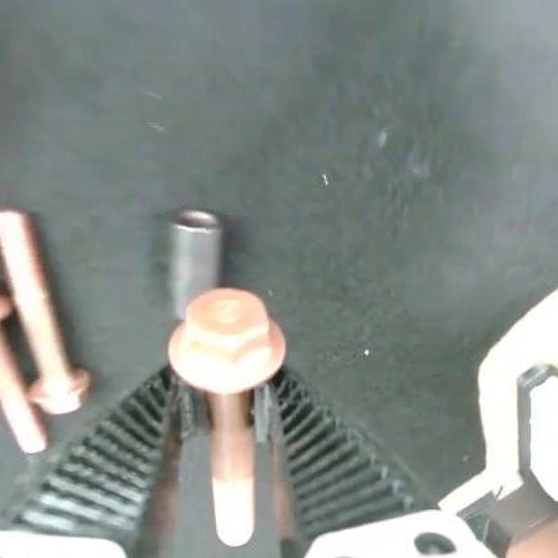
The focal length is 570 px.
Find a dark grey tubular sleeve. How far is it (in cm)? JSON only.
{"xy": [195, 254], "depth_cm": 19.2}
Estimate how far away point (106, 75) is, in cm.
16.7
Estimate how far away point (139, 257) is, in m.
0.194
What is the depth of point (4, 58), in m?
0.164
